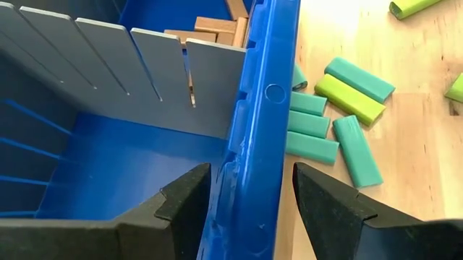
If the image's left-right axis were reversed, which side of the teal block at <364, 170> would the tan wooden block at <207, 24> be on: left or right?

right

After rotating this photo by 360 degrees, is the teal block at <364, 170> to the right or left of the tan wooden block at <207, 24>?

right

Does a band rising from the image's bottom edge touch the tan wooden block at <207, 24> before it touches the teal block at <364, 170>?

no

